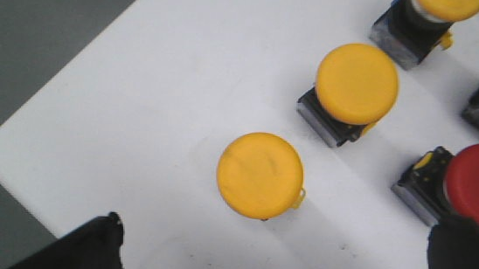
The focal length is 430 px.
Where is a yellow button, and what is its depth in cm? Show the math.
Pixel: (259, 168)
Edges: (217, 175), (302, 175)
Size in the image = 302 - 217 = 85 px
Real size: about 3.7 cm
Depth = focal length * real size / size in the image = 430 * 3.7 / 85 = 18.7 cm
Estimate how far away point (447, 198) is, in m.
0.193
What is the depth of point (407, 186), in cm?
23.4
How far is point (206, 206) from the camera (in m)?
0.254
